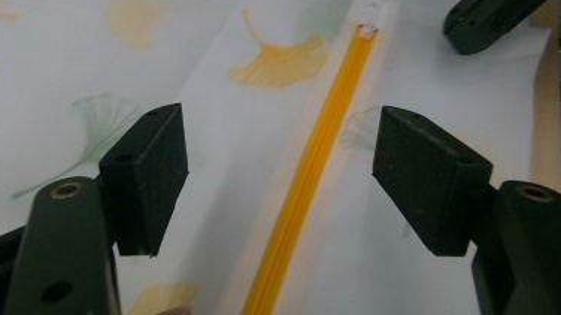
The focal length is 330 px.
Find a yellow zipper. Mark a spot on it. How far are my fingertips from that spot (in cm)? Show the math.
Where the fingertips would meet: pixel (274, 122), depth ≈ 10.8 cm
Yellow zipper: pixel (282, 242), depth ≈ 13.1 cm
Forward = object depth − fingertip depth = 13.1 − 10.8 = 2.3 cm
Right of the fingertips ≈ 0.5 cm
Down from the fingertips ≈ 4.8 cm
Straight-line distance = √(forward² + right² + down²) = √(2.3² + 0.5² + 4.8²) = 5.3 cm
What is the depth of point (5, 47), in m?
0.170
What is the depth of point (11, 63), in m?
0.165
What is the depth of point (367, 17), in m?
0.191
